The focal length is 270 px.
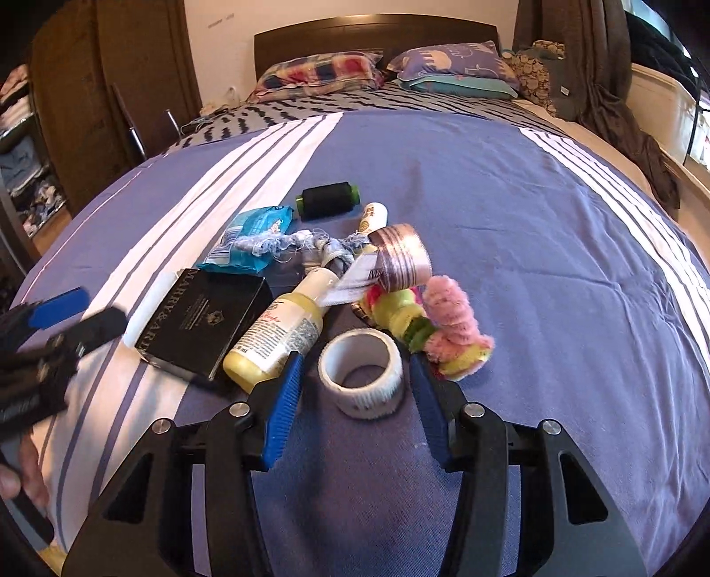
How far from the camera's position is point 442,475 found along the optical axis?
91mm

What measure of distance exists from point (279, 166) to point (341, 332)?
0.299m

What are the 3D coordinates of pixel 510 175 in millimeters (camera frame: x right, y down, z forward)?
(208, -156, 297)

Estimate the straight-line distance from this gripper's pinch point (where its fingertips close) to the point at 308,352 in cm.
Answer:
2.9

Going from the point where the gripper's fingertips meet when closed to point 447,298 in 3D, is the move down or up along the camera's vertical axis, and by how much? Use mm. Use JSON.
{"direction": "up", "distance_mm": 34}

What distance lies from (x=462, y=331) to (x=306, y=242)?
11.2cm

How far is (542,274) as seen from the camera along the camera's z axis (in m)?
0.170

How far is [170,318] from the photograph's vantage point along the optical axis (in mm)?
141

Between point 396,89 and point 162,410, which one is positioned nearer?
point 162,410

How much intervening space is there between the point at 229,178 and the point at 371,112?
0.416 metres

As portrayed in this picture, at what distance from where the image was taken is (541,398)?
10.7cm

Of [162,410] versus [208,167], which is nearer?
[162,410]

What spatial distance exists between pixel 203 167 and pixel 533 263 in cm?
54.8

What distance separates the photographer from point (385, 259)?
11.3cm

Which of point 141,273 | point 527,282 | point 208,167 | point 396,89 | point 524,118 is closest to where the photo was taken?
point 527,282

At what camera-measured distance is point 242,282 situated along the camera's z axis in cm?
15.8

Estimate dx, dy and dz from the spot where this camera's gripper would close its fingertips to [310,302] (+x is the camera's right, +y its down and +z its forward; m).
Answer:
(-0.024, -0.031, 0.013)

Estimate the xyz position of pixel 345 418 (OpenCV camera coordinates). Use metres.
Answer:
(-0.004, 0.057, 0.115)

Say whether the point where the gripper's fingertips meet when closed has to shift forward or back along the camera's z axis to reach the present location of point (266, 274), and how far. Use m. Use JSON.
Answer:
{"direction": "forward", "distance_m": 0.059}

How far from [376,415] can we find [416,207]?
18.7 centimetres

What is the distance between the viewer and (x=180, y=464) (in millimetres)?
55

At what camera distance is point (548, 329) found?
0.447 ft

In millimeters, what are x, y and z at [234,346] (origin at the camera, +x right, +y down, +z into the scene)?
(-63, 28, 131)

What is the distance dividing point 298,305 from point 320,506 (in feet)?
0.321

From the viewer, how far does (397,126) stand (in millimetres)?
456

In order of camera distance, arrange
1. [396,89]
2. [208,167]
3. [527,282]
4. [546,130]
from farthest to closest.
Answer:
[396,89], [546,130], [208,167], [527,282]

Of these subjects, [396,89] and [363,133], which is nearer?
[363,133]
